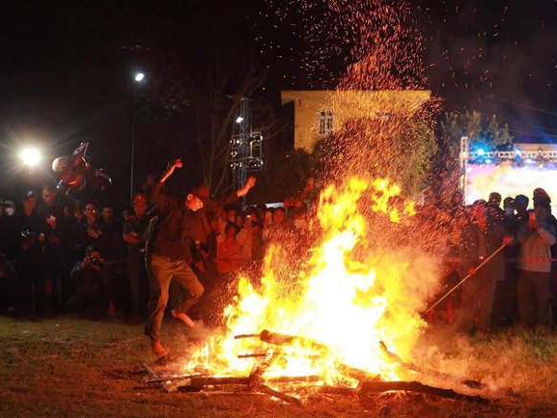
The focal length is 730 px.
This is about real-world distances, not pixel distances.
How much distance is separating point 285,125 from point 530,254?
1036 inches

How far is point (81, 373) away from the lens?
8.00 metres

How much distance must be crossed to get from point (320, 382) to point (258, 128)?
30065mm

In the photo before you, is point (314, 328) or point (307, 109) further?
point (307, 109)

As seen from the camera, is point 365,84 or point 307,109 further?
point 307,109

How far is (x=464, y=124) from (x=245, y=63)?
16294mm

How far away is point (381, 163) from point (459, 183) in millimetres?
2223

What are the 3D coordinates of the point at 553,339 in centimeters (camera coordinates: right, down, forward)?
(387, 183, 1041)

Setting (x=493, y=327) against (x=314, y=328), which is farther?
(x=493, y=327)

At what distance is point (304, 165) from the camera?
34.6m

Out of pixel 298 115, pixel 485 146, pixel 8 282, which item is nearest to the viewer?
pixel 8 282

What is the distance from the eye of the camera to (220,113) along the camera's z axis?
34.6 meters

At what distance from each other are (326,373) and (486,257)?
185 inches

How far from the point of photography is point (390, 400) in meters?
6.95

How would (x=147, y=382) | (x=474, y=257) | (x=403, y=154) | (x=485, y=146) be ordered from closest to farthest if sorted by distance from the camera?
(x=147, y=382) → (x=474, y=257) → (x=485, y=146) → (x=403, y=154)

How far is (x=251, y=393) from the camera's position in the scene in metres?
7.12

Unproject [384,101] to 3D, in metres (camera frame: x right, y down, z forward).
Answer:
(2.04, -2.06, 14.17)

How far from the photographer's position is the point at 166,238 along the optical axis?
8.84 m

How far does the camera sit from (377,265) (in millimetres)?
10942

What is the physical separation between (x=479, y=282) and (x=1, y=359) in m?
6.85

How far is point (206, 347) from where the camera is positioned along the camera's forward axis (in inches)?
339

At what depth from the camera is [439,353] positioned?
30.5ft

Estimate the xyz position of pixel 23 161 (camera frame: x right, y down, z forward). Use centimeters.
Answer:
(-715, -133, 2049)
